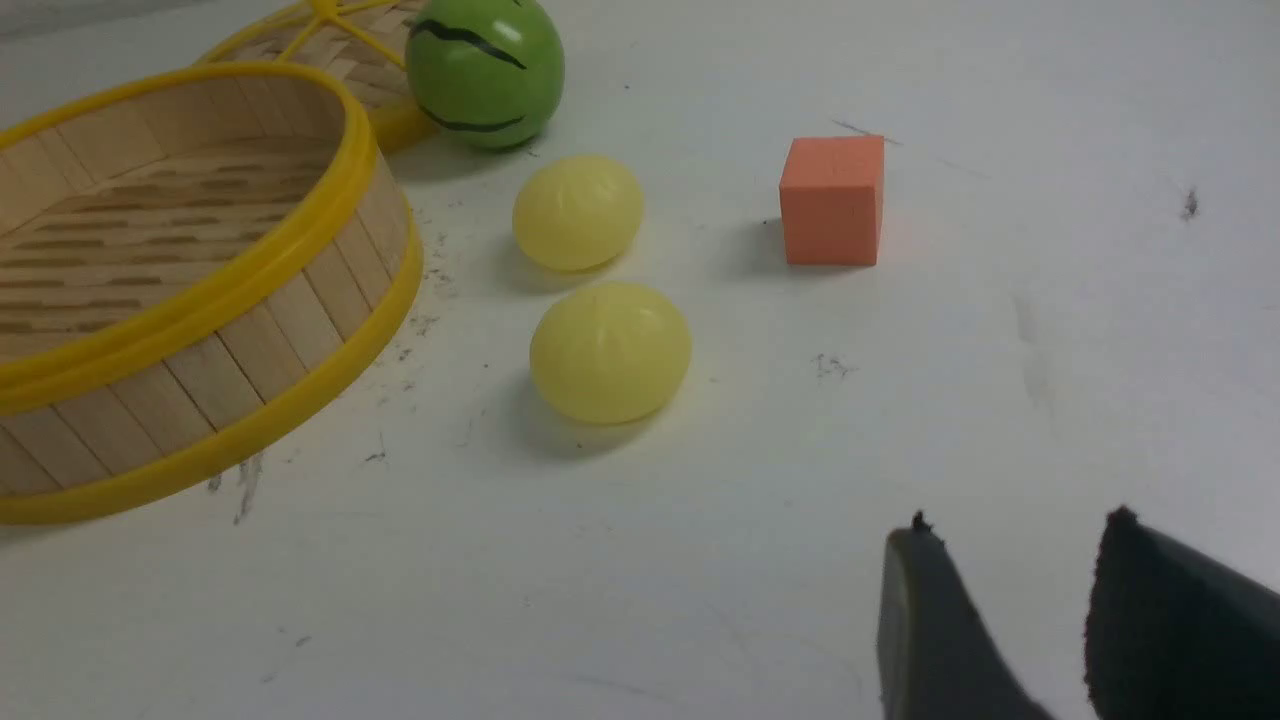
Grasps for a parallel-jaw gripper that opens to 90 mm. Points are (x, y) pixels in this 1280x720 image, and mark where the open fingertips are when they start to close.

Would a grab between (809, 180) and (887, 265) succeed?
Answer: Yes

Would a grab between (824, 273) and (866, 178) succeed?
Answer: Yes

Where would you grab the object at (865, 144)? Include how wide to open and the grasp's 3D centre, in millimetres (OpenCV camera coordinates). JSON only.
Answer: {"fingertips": [[765, 222], [916, 222]], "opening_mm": 57, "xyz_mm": [68, -58, 345]}

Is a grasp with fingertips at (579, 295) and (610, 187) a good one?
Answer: Yes

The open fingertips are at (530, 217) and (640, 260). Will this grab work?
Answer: Yes

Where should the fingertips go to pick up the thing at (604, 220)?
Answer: [[503, 244], [670, 224]]

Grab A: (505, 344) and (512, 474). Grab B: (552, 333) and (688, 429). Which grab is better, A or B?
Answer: B

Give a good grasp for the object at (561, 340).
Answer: [[518, 401], [716, 355]]

